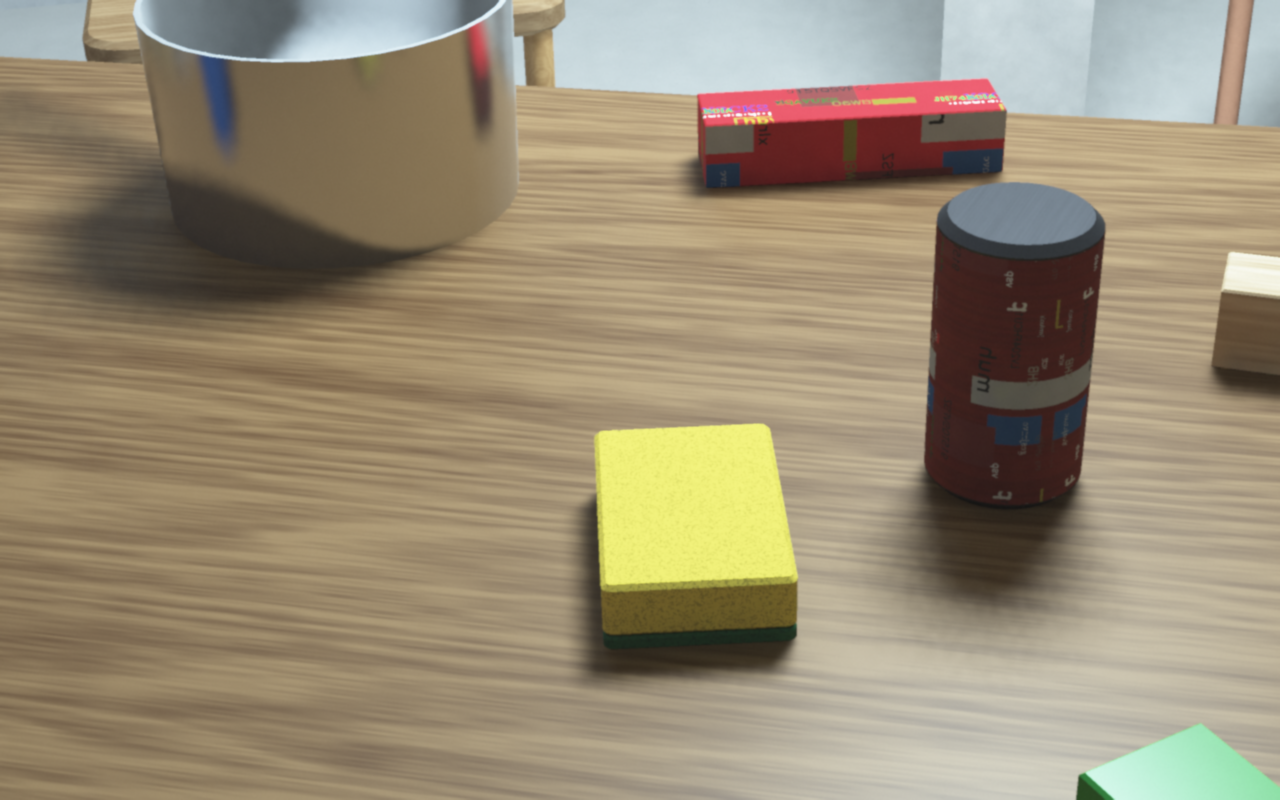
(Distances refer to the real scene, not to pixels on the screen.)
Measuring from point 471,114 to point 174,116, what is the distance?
0.152 meters

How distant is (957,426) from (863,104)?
0.343 metres

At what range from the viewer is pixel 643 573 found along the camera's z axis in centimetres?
74.0

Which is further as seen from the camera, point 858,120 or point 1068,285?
point 858,120

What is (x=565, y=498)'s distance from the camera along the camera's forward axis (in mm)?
839

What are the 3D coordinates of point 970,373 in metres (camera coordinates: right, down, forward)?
(0.132, -0.011, 0.793)

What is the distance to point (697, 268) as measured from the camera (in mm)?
1020

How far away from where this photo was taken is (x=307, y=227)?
1.019m

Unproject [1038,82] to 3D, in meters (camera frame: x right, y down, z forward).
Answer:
(0.481, -0.383, 2.393)

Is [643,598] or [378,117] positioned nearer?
[643,598]

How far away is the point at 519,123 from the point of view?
1192mm

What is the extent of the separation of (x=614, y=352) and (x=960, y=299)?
0.216 m

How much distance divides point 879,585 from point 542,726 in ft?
0.500

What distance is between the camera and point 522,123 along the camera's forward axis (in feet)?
3.912

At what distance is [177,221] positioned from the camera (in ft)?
3.529

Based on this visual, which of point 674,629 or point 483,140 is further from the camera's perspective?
point 483,140

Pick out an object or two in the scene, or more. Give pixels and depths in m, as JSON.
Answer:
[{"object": "can", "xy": [1012, 343], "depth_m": 0.778}]

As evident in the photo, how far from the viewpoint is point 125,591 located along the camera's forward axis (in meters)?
0.790
